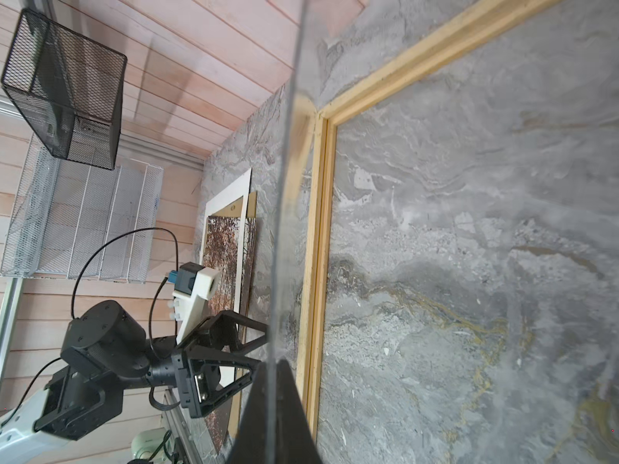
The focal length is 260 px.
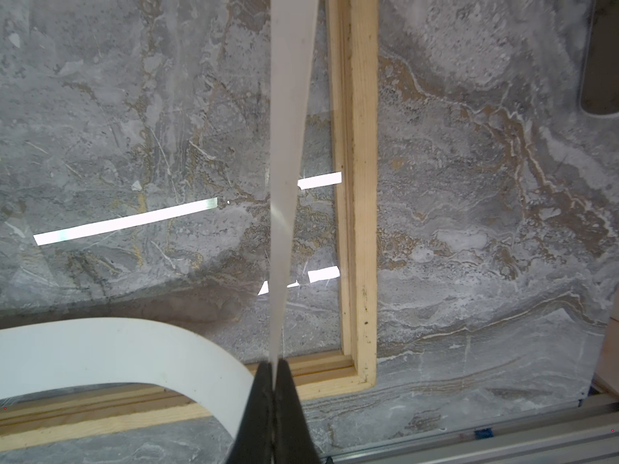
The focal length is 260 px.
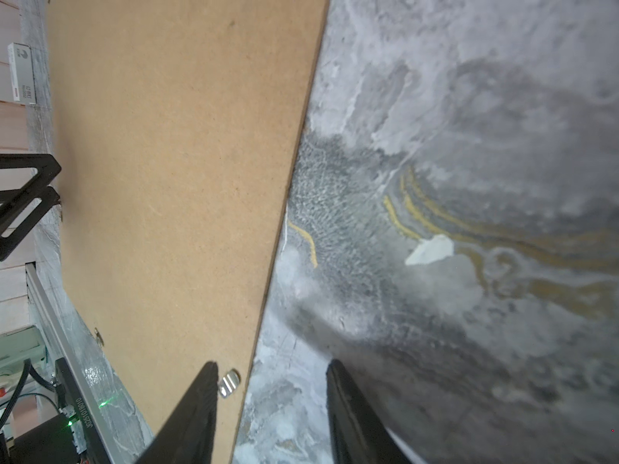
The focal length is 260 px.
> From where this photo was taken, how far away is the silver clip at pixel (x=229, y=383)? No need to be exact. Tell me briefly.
Approximately 5 in.
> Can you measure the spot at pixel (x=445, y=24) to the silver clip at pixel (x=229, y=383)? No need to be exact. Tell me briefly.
Just about 6 in.
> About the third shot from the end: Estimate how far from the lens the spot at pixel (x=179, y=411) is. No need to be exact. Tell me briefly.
26 in from the camera.
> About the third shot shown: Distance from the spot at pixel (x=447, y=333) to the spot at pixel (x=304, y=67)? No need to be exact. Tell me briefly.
~4 in
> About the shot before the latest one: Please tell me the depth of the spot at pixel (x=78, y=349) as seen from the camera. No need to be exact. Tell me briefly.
Maybe 6 in.
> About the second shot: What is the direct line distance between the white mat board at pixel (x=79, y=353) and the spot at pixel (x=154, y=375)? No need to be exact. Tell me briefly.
Looks like 2 in.
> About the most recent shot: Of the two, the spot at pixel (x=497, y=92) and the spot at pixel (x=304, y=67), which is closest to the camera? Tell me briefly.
The spot at pixel (x=497, y=92) is closer.
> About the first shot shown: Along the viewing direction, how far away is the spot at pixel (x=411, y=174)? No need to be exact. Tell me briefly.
I'd say 10 in.
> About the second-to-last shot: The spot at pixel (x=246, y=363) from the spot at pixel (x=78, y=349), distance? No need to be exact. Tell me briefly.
It comes to 5 in.
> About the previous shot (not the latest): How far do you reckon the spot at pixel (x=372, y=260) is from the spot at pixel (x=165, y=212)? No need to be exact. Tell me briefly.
approx 5 in
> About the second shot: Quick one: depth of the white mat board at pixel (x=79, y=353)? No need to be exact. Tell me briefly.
Depth: 6 in.
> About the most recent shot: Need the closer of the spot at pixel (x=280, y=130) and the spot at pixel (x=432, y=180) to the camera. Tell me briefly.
Looks like the spot at pixel (x=432, y=180).
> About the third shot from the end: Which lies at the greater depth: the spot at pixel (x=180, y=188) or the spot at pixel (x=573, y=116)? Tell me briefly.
The spot at pixel (x=180, y=188).
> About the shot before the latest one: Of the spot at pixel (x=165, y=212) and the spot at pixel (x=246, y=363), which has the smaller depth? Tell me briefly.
Looks like the spot at pixel (x=165, y=212).
